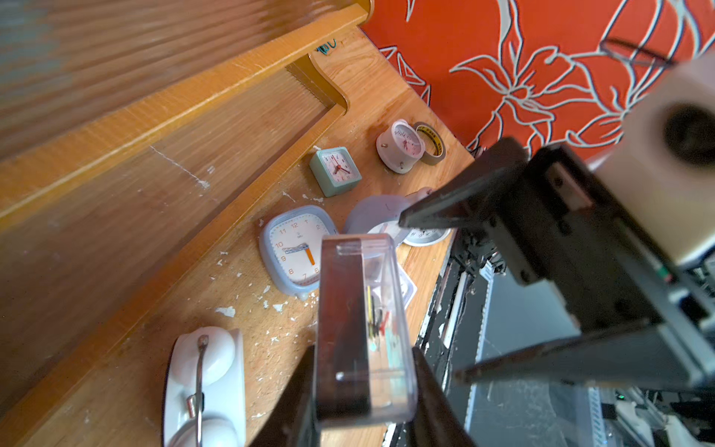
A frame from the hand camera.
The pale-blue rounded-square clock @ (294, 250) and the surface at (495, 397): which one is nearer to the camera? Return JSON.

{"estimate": "pale-blue rounded-square clock @ (294, 250)"}

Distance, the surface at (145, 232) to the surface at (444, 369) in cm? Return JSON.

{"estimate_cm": 41}

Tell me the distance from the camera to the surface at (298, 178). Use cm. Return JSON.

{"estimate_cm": 37}

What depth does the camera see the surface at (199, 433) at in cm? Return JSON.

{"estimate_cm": 14}

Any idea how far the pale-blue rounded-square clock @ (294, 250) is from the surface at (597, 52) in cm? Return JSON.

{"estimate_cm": 72}

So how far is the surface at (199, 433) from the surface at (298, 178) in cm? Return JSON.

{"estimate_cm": 28}

